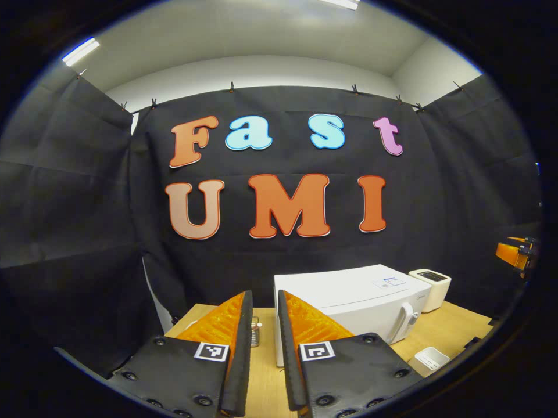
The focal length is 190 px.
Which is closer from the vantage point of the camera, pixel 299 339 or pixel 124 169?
pixel 299 339

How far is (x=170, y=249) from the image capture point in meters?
0.80

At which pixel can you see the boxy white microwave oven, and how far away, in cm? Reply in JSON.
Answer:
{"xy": [354, 310], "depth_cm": 27.7}

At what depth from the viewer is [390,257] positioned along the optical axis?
758mm

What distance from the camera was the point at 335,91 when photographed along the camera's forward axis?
85.5 centimetres

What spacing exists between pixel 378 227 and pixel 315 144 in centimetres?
52.6

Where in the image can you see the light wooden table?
[448,330]

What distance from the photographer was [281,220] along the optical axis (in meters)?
0.78

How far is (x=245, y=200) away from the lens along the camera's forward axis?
787mm

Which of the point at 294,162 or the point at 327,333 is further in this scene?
the point at 294,162

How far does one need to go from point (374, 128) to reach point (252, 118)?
0.65m

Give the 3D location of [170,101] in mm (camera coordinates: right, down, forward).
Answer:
(-659, -782, 831)

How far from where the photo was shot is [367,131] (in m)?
0.82

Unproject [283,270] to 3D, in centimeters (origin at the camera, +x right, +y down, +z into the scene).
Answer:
(2.6, 30.7, 77.2)

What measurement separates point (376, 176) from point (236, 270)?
823 millimetres

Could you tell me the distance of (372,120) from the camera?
2.733 feet

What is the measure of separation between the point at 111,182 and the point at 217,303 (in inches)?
34.99

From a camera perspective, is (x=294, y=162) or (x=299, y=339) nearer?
(x=299, y=339)

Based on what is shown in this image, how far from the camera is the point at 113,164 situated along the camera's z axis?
0.63m
